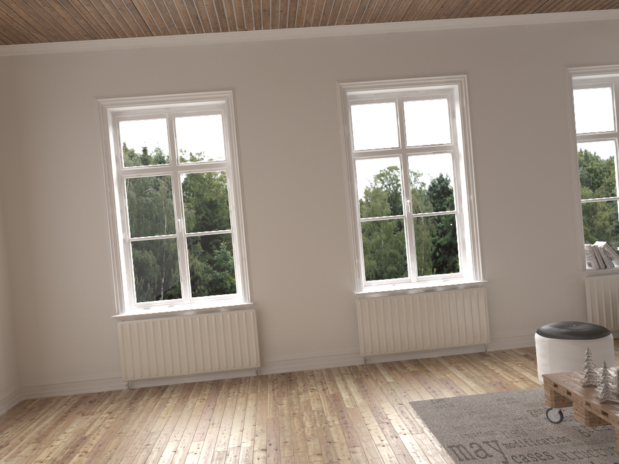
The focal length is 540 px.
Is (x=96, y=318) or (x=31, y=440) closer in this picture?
(x=31, y=440)

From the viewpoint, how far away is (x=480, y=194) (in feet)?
16.5

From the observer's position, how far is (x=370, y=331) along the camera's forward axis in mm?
4874

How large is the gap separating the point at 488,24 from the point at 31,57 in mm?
4124

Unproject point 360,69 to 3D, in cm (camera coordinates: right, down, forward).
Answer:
(47, -149, 492)

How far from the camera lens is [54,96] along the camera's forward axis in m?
4.73

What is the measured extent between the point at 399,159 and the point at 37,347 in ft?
12.2

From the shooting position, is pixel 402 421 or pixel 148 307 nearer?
pixel 402 421

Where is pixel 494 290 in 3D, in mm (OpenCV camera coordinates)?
(1736, 554, 5040)

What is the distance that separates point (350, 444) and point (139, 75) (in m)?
3.56

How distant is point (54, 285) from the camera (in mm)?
4750

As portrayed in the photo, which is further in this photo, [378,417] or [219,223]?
[219,223]

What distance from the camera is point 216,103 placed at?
16.2ft

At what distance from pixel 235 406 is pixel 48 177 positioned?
260 cm

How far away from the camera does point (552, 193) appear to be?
5.06m

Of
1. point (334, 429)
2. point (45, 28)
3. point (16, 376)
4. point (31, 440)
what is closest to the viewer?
point (334, 429)

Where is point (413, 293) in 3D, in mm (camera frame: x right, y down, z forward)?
(948, 567, 4904)

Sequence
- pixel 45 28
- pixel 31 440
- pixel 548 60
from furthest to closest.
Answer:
pixel 548 60 → pixel 45 28 → pixel 31 440

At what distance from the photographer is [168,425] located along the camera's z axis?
12.4 feet

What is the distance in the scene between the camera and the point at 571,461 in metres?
2.77

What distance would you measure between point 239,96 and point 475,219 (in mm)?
2452

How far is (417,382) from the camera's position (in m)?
4.28

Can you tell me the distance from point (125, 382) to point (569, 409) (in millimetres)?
3588
